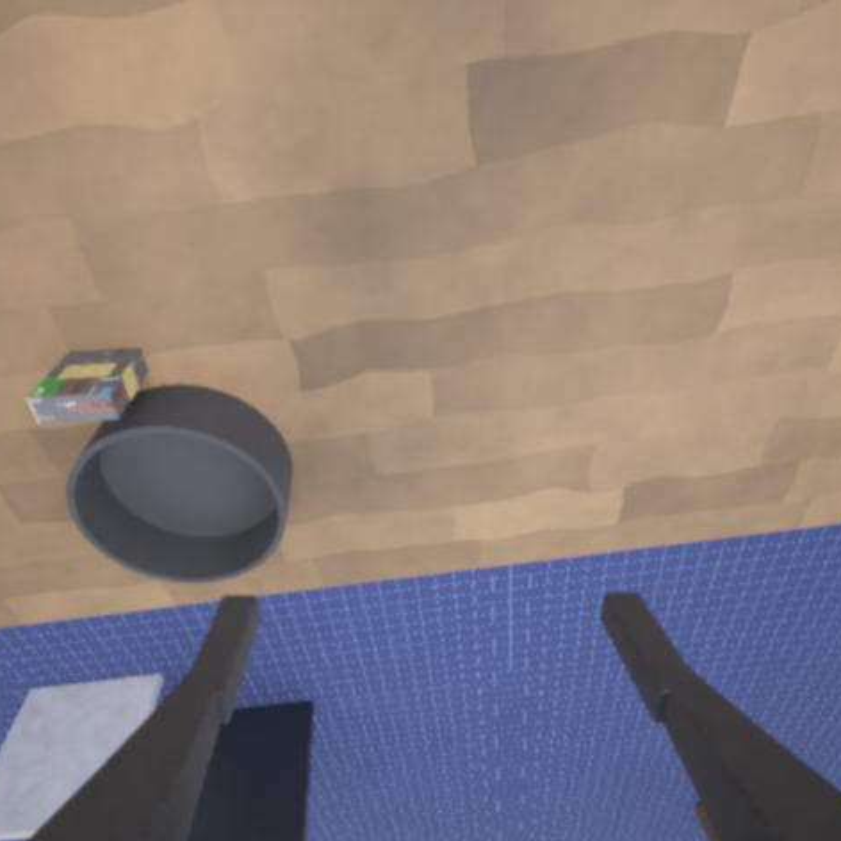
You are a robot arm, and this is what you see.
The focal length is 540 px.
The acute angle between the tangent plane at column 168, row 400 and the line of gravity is 0 degrees.
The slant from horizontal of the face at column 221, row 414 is 90 degrees.
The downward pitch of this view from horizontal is 55 degrees.
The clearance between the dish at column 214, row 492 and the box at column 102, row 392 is 1.2 cm.
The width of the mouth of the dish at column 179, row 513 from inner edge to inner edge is 13.2 cm.
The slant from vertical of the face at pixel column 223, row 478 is 90 degrees.
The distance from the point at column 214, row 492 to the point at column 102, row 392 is 13.1 cm.
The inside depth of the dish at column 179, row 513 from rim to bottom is 4.2 cm.
